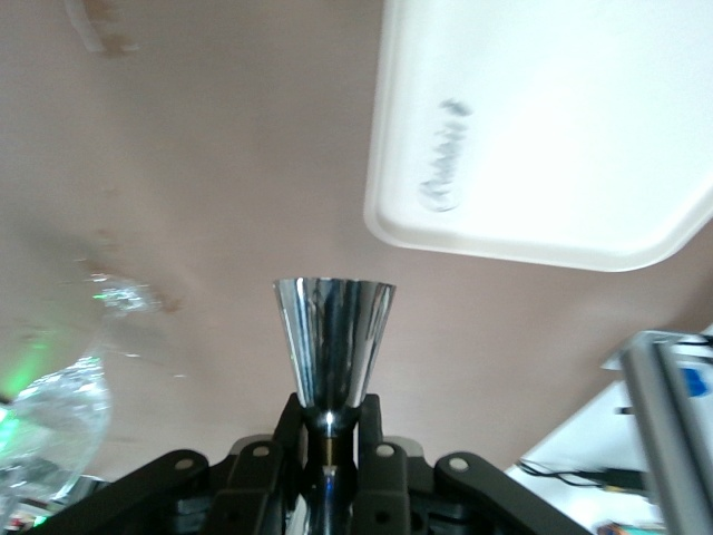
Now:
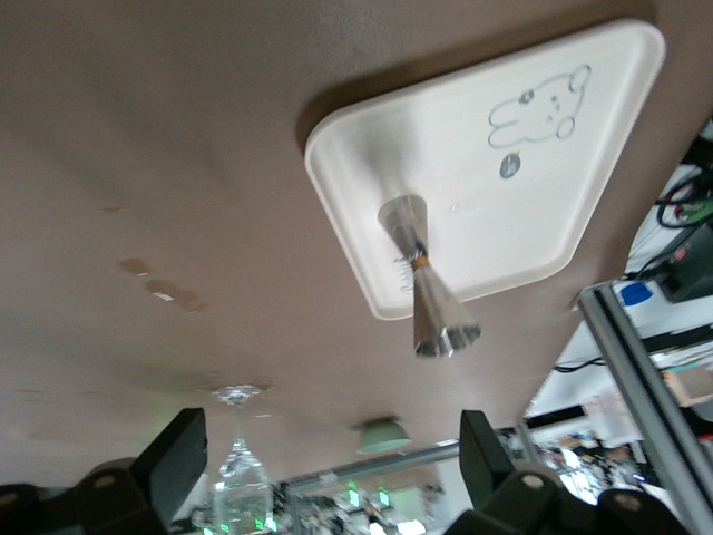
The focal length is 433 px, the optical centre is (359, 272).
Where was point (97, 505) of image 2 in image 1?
on the gripper
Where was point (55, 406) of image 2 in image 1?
out of view
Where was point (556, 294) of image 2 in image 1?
[601, 328]
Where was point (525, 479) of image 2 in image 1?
on the gripper
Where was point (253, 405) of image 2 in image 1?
[142, 330]
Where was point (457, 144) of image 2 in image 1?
out of view
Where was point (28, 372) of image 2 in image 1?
out of view
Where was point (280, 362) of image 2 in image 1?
[201, 260]
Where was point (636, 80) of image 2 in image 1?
out of view
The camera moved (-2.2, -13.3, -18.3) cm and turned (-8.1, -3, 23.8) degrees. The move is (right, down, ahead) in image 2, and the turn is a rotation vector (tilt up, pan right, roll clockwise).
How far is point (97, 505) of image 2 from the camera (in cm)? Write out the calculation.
In image 1: it moves with the camera, so can't triangulate
Depth ≈ 9.6 cm
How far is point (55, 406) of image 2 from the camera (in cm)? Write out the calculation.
In image 1: out of view, so can't triangulate
Depth ≈ 56.1 cm
